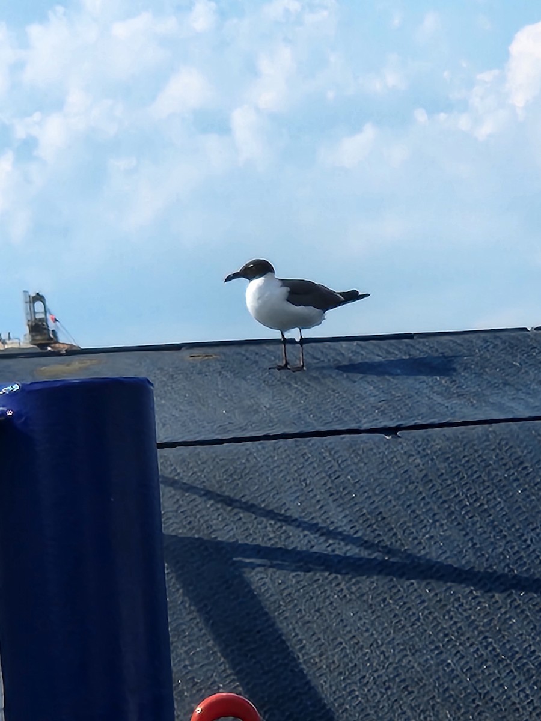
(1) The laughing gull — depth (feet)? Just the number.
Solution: 12.8
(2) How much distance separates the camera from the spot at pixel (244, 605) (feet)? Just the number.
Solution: 8.0
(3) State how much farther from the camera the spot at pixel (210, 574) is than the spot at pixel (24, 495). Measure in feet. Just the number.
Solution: 1.5
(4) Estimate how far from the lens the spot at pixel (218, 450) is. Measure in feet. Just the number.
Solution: 8.8
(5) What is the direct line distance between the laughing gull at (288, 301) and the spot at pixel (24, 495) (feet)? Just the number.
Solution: 6.4
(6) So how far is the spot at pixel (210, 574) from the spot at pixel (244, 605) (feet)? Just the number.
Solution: 0.3
